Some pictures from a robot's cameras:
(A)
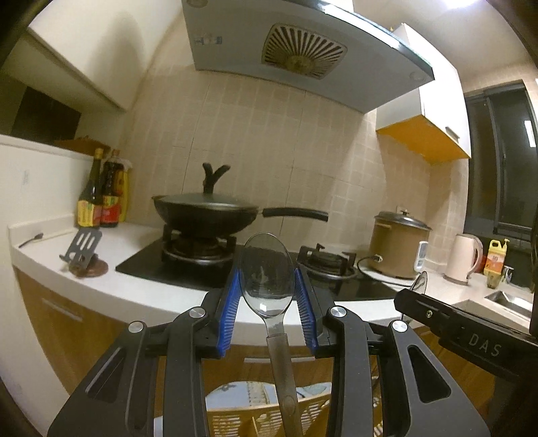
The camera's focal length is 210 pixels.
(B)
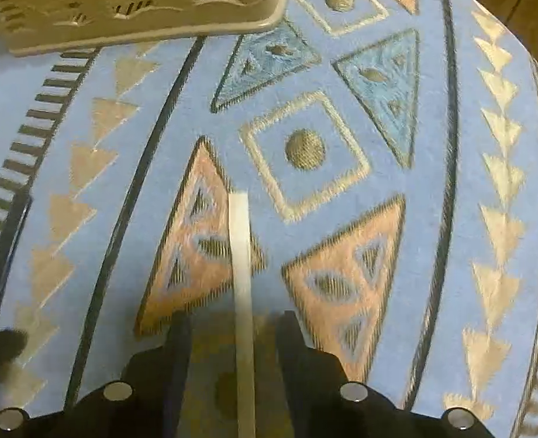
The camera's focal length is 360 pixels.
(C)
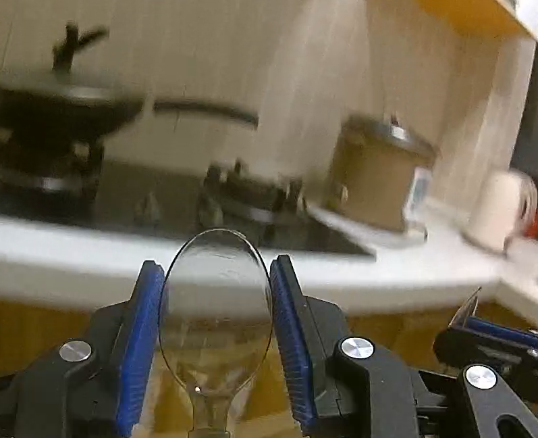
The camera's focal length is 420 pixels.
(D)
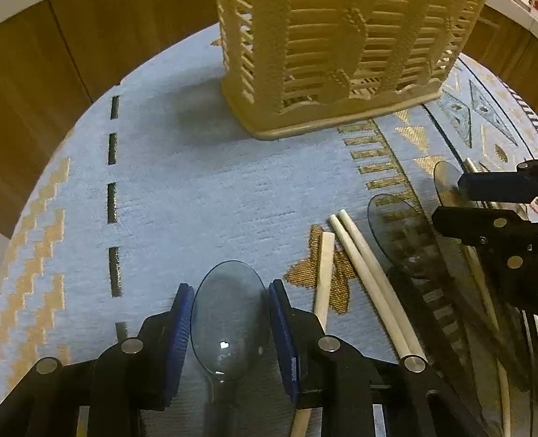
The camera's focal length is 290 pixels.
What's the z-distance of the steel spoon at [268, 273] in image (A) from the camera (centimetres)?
13.1

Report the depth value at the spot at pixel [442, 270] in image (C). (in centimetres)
80.8

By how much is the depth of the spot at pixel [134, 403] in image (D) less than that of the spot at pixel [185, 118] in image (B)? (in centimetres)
10.2

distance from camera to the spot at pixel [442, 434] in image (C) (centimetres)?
7.1

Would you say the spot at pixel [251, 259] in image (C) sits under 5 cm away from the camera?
Nope

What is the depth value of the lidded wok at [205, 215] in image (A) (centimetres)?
46.4

